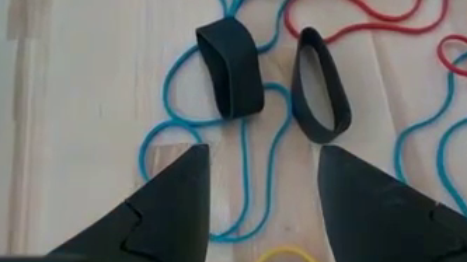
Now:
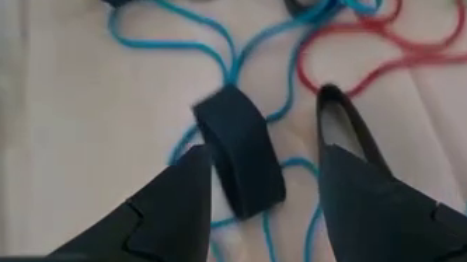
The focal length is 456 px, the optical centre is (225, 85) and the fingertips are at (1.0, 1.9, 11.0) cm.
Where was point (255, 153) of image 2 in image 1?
[246, 70]
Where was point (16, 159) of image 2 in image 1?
[37, 49]
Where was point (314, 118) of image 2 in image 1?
[294, 56]
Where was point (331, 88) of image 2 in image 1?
[311, 32]
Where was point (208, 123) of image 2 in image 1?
[213, 44]
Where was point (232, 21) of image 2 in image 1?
out of view
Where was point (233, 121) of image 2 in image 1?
[232, 43]
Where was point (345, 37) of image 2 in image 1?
out of view
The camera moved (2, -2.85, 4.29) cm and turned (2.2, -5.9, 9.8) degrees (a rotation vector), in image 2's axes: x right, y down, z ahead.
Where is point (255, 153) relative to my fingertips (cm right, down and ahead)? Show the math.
Same point in image 1: (246, 70)
Lens distortion: small
With the camera's turn undone = (246, 70) rotated by (-2.2, 5.9, -9.8) degrees = (292, 80)
Shift in y = 80 - 153 = -73 px
Pixels from centre = 80 - 85 = -5 px
Depth = (focal length · move down - pixels from centre · move ahead) / shift = (456 · (-2.85) - (-5) · 4.29) / (-73) = (-1299.6 - (-21.45)) / (-73) = -1278.15 / (-73) = 17.5 cm
Right of the camera = (x - centre x) · depth / focal length = (255 - 225) · 17.5 / 456 = 1.2 cm
Down from the camera = (y - centre y) · depth / focal length = (153 - 85) · 17.5 / 456 = 2.6 cm
Offset = (right, down, depth) - fingertips = (1.2, 2.6, 17.5) - (1.0, 1.9, 11.0) = (0.2, 0.7, 6.5) cm
If I closed now, would that point be between the fingertips? no
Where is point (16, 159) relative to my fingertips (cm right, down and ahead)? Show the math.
Same point in image 1: (37, 49)
Lens distortion: small
With the camera's turn undone = (37, 49) rotated by (-2.2, 5.9, -9.8) degrees = (88, 95)
Shift in x = 88 - 16 = 72 px
Pixels from centre = 88 - 225 = -137 px
Depth = (focal length · move right - pixels from centre · move ahead) / shift = (456 · 2 - (-137) · 4.29) / 72 = (912 - (-587.73)) / 72 = 1499.73 / 72 = 20.8 cm
Right of the camera = (x - centre x) · depth / focal length = (16 - 225) · 20.8 / 456 = -9.5 cm
Down from the camera = (y - centre y) · depth / focal length = (159 - 85) · 20.8 / 456 = 3.4 cm
Offset = (right, down, depth) - fingertips = (-9.5, 3.4, 20.8) - (1.0, 1.9, 11.0) = (-10.5, 1.5, 9.8) cm
If I closed now, would that point be between the fingertips? no
